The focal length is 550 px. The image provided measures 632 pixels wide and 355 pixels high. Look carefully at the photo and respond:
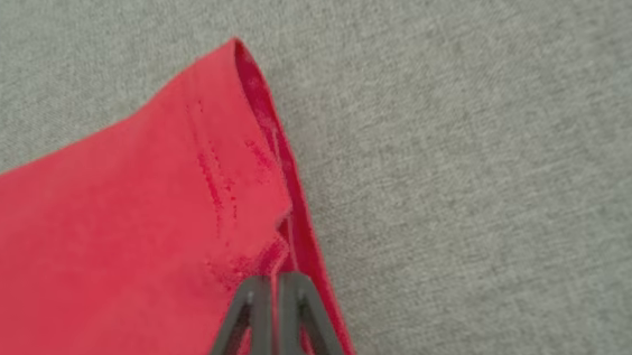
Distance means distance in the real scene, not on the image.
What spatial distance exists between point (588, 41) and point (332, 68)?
6.1 cm

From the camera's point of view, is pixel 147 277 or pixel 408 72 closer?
pixel 147 277

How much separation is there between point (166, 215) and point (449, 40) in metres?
0.084

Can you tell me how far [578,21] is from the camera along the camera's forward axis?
0.468ft

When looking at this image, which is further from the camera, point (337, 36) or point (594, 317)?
point (337, 36)

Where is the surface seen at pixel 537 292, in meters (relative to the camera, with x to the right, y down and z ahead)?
(0.045, 0.024, 0.115)

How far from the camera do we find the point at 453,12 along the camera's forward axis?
154mm

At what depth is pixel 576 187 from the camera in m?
0.123

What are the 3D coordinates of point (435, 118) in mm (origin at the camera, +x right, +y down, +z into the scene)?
(29, -14, 140)

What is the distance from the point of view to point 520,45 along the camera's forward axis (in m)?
0.144

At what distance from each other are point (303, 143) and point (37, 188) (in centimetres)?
7.2

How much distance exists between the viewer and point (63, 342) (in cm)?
12.1

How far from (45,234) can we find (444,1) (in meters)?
0.120

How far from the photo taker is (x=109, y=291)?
124 millimetres

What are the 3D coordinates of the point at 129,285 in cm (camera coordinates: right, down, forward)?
(-4.3, 2.5, 12.3)

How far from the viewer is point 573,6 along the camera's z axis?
145mm

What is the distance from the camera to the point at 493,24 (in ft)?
0.487

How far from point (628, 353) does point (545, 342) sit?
0.014 meters

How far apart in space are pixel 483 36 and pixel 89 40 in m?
0.130

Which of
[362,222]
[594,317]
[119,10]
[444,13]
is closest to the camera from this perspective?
[594,317]

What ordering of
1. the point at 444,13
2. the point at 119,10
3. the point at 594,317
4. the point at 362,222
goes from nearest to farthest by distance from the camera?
1. the point at 594,317
2. the point at 362,222
3. the point at 444,13
4. the point at 119,10

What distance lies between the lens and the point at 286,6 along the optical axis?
0.566 ft

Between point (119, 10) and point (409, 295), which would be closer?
point (409, 295)
